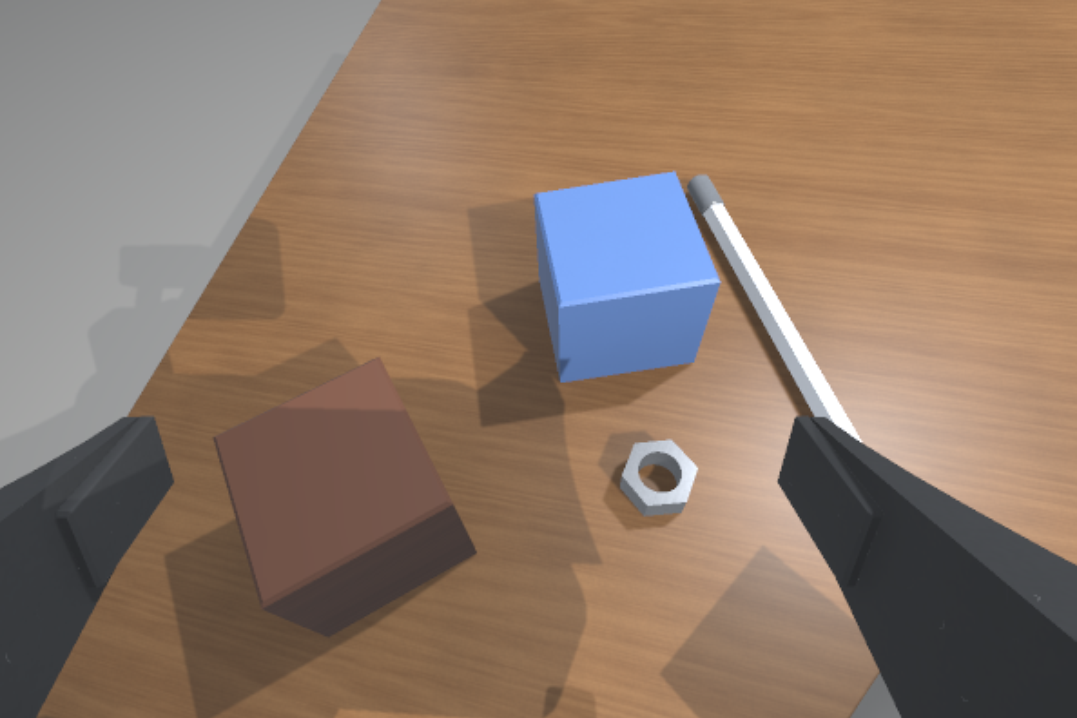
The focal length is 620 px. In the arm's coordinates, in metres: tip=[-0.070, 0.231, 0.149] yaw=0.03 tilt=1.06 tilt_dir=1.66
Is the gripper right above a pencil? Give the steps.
Pencil: pixel (767, 305)
Where the gripper would land, going straight down: (511, 558)
Gap right in the picture ≈ 0.074 m
Gap up in the picture ≈ 0.066 m
Picture right, in the arm's axes = (cos(yaw), sin(yaw)) = (cos(0.03), sin(0.03)) = (1.000, 0.030)
Picture up, in the arm's axes = (-sin(yaw), cos(yaw)) = (-0.030, 1.000)
Move = gap right × picture right + gap up × picture up = 0.074 × (1.000, 0.030) + 0.066 × (-0.030, 1.000) = (0.072, 0.068) m
Goal = tip + move = (-0.070, 0.231) + (0.072, 0.068) = (0.002, 0.299) m
Distance to move = √(0.072² + 0.068²) = 0.099 m
Lined up (within 0.02 m)? 0.099 ≥ 0.02, so no
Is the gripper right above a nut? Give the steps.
Nut: pixel (668, 461)
Where the gripper would land, going straight down: (511, 558)
Gap right in the picture ≈ 0.041 m
Gap up in the picture ≈ 0.022 m
Picture right, in the arm's axes = (cos(yaw), sin(yaw)) = (cos(0.03), sin(0.03)) = (1.000, 0.030)
Picture up, in the arm's axes = (-sin(yaw), cos(yaw)) = (-0.030, 1.000)
Move = gap right × picture right + gap up × picture up = 0.041 × (1.000, 0.030) + 0.022 × (-0.030, 1.000) = (0.040, 0.023) m
Goal = tip + move = (-0.070, 0.231) + (0.040, 0.023) = (-0.030, 0.254) m
Distance to move = √(0.040² + 0.023²) = 0.046 m
Lined up (within 0.02 m)? 0.046 ≥ 0.02, so no
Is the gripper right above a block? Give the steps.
Block: pixel (339, 503)
Where the gripper would land, going straight down: (511, 558)
Gap right in the picture ≈ -0.031 m
Gap up in the picture ≈ 0.002 m
Picture right, in the arm's axes = (cos(yaw), sin(yaw)) = (cos(0.03), sin(0.03)) = (1.000, 0.030)
Picture up, in the arm's axes = (-sin(yaw), cos(yaw)) = (-0.030, 1.000)
Move = gap right × picture right + gap up × picture up = -0.031 × (1.000, 0.030) + 0.002 × (-0.030, 1.000) = (-0.031, 0.001) m
Goal = tip + move = (-0.070, 0.231) + (-0.031, 0.001) = (-0.101, 0.232) m
Distance to move = √((-0.031)² + 0.001²) = 0.031 m
Lined up (within 0.02 m)? 0.031 ≥ 0.02, so no
